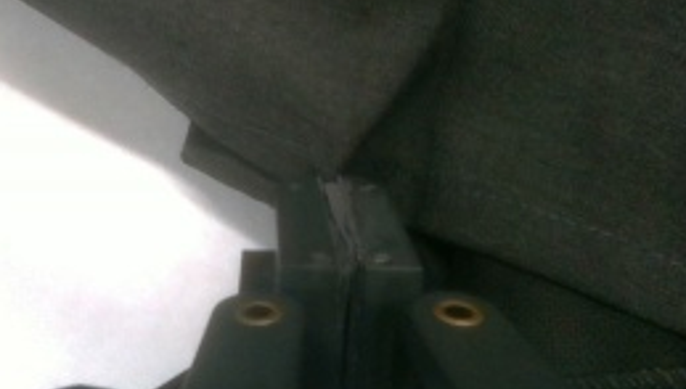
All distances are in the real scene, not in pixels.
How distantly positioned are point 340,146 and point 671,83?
0.191ft

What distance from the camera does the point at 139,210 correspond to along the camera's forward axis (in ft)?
0.486

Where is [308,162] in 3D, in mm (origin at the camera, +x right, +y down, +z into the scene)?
(-7, -6, 115)

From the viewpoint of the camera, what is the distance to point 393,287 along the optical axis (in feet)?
0.264

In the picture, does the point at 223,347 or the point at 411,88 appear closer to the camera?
the point at 223,347

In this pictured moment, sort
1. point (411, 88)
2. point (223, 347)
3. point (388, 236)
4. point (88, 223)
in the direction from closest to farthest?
point (223, 347), point (388, 236), point (411, 88), point (88, 223)

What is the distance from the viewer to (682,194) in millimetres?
107

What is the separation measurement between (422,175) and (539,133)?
0.023 meters

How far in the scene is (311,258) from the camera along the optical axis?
8.2 centimetres

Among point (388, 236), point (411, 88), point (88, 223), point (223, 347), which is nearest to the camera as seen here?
point (223, 347)

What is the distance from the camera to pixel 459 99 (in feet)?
0.386

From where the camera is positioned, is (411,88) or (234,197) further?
(234,197)

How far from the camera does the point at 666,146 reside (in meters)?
0.107

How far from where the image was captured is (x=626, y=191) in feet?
0.359

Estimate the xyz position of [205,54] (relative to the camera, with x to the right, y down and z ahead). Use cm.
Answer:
(-2.7, -2.8, 11.1)

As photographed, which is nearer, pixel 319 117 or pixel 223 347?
pixel 223 347

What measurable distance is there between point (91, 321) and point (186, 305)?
0.082 ft

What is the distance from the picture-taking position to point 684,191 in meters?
0.106

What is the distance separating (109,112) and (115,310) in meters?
0.054

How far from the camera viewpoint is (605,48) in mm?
110

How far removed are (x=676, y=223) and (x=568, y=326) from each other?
26 mm

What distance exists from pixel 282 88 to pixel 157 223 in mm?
60

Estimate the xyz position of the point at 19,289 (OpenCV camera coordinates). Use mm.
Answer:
(-85, 25, 143)
